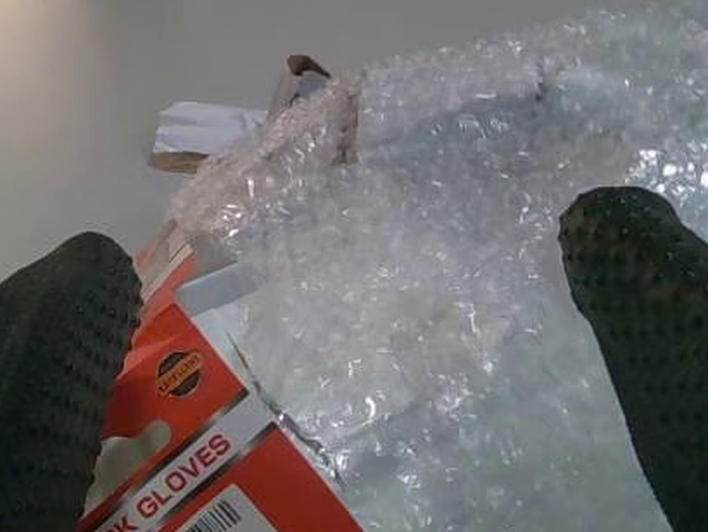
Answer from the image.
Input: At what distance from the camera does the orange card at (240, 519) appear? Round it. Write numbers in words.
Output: five inches
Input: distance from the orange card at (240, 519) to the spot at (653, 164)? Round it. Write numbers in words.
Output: four inches
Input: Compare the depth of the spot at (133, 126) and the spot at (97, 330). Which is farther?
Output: the spot at (133, 126)
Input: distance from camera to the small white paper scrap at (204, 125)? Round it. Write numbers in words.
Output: thirteen inches
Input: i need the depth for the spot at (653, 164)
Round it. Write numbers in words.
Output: six inches
